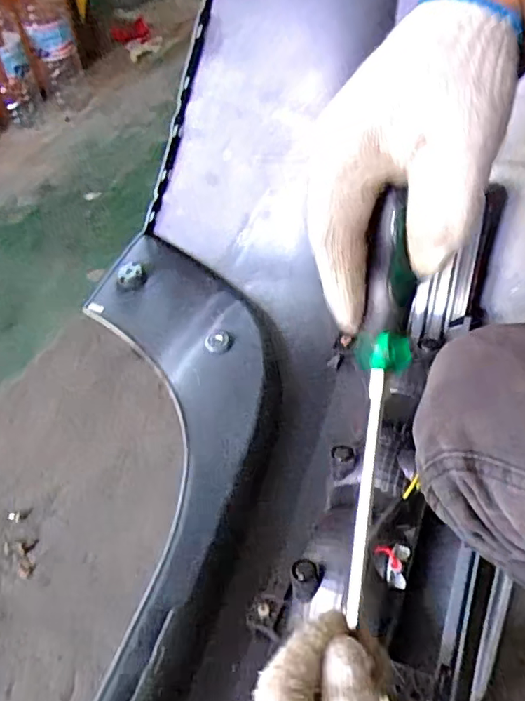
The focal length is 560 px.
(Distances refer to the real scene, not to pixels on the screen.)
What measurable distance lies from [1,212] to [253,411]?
74.9cm

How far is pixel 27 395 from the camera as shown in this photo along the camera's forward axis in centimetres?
73.8

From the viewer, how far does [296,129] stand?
617mm

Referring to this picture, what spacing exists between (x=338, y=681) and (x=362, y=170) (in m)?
0.248

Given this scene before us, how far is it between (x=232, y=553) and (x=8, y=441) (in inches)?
13.23

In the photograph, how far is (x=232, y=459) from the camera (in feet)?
1.839

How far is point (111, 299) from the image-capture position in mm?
654

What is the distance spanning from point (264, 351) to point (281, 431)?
0.091 metres

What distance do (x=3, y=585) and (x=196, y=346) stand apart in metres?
0.320

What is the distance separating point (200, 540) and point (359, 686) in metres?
0.265

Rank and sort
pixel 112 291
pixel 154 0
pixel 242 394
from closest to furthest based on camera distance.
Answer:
pixel 242 394
pixel 112 291
pixel 154 0

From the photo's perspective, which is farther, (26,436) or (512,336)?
(26,436)

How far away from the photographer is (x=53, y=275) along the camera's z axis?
951mm

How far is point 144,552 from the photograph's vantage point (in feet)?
1.929

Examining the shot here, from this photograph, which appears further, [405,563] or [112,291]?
[112,291]

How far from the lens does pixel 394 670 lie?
1.447ft

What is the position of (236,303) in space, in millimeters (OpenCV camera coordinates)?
(-31, -56, 665)

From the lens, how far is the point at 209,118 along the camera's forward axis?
0.655 metres

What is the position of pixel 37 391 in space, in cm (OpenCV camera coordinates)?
(-30.2, 5.5, 73.9)

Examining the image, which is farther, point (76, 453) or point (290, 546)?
point (76, 453)

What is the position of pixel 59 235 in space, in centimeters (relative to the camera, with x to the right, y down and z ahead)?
(-36.8, -20.9, 100.3)

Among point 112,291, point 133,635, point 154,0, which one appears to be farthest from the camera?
point 154,0

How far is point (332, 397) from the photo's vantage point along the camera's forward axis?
0.643m
